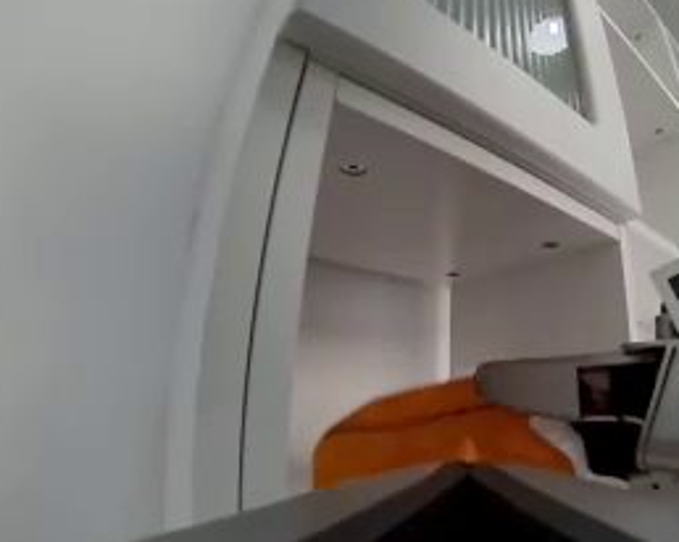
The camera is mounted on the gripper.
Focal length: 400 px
Question: How far away does the surface at (577, 56) sit from the point where this was shot? Round it. Don't use digits.
Answer: twenty-eight centimetres

Question: How far apart are the surface at (622, 48) and the surface at (577, 56) in real space, point to point? Round it. Don't use digits.
Answer: twenty-seven centimetres

Question: From where the camera stands, is the surface at (317, 301) or the surface at (506, 198) closer?
Answer: the surface at (506, 198)

Question: Taking depth into account, what's the distance between the surface at (351, 338) and the surface at (317, 301)? Round it. Don't use digits.
Answer: five centimetres

Question: Please tell me the depth of the surface at (138, 46) as seen from the camera. Round it. Don't use digits.
Answer: thirty-two centimetres

Question: If I'm looking through this camera, how far away is the surface at (622, 48)? Round it. Don't use digits.
Answer: forty-two centimetres

